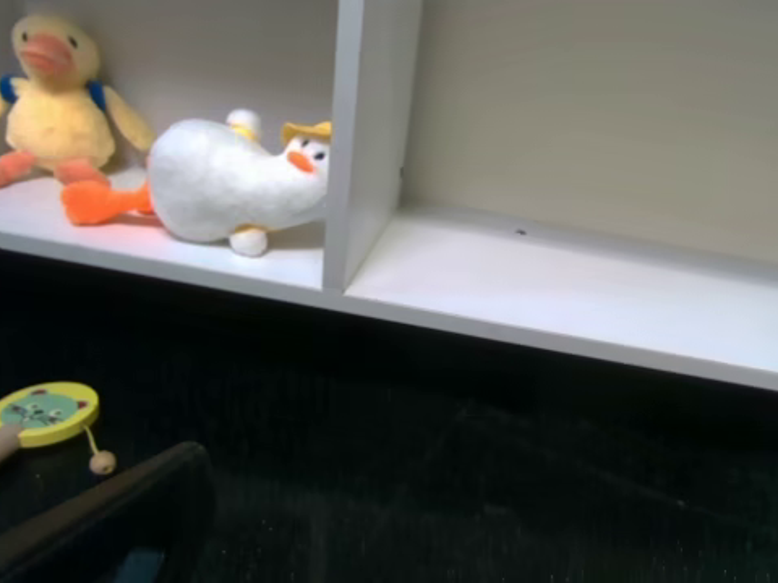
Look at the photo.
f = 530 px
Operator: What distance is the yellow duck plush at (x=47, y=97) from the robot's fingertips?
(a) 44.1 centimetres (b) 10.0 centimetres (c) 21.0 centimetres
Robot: (a) 44.1 centimetres
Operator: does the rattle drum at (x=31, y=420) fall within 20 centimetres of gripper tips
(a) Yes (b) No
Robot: (b) No
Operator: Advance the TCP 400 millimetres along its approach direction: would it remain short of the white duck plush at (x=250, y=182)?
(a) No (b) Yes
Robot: (a) No
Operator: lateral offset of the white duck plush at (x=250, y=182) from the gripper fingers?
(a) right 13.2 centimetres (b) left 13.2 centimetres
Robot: (b) left 13.2 centimetres
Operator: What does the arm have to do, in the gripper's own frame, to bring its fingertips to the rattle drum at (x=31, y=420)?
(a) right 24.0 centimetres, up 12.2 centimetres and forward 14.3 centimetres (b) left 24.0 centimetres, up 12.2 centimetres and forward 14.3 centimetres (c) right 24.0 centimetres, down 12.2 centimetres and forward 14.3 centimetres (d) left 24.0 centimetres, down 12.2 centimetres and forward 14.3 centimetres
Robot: (d) left 24.0 centimetres, down 12.2 centimetres and forward 14.3 centimetres
